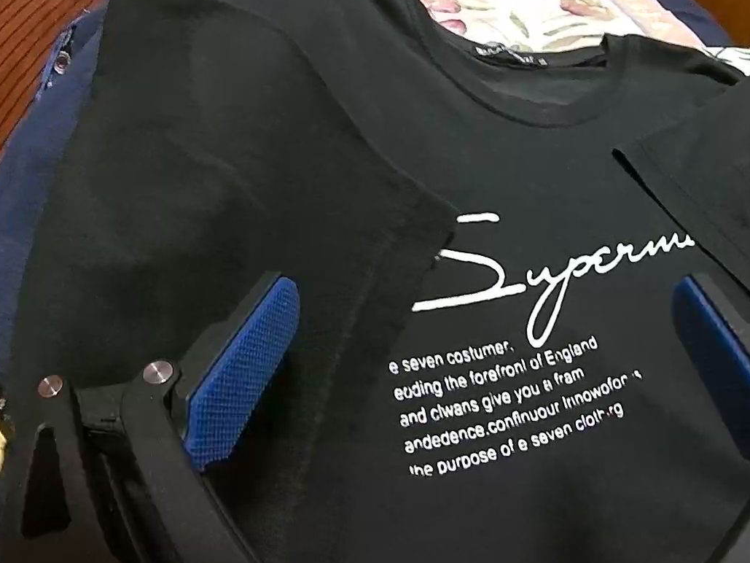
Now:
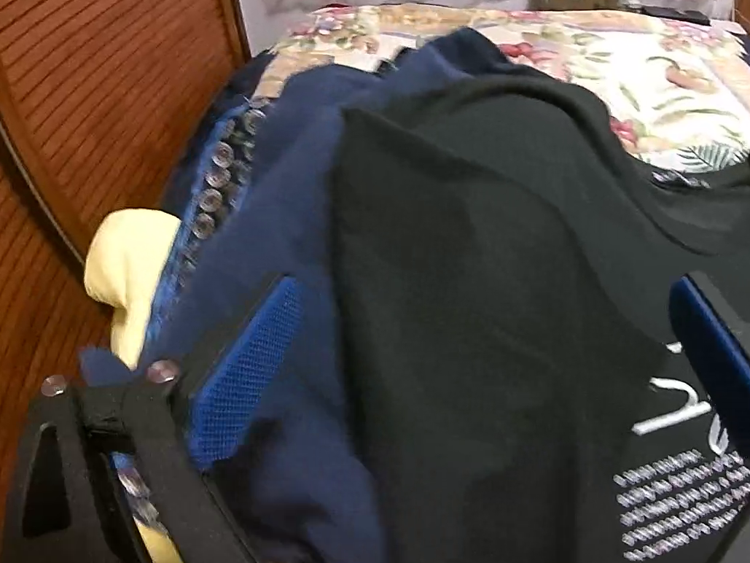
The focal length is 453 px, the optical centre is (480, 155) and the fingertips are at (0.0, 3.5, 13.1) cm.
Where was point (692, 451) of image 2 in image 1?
[501, 342]
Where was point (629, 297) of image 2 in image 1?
[415, 158]
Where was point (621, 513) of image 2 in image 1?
[401, 413]
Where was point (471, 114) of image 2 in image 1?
out of view
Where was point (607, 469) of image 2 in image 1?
[380, 352]
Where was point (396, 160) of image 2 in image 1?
[146, 7]
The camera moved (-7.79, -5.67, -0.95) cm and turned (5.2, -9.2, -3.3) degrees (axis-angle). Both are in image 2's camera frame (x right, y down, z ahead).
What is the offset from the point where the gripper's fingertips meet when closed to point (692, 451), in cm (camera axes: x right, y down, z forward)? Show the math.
Same point in image 1: (501, 342)
Lens distortion: too large to triangulate
Depth ≈ 17.6 cm
Right of the camera ≈ 10.9 cm
Down from the camera ≈ 15.2 cm
From the fingertips = (right, down, depth) − fingertips = (10.9, 15.2, 17.6) − (0.0, 3.5, 13.1) = (10.9, 11.7, 4.5) cm
Would closing now pinch that exact spot? no
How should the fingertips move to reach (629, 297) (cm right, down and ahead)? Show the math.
Same point in image 1: (415, 158)
Lens distortion: too large to triangulate
Depth ≈ 22.7 cm
Right of the camera ≈ 8.1 cm
Down from the camera ≈ 7.7 cm
From the fingertips = (right, down, depth) − fingertips = (8.1, 7.7, 22.7) − (0.0, 3.5, 13.1) = (8.1, 4.2, 9.6) cm
Would closing now pinch that exact spot? no
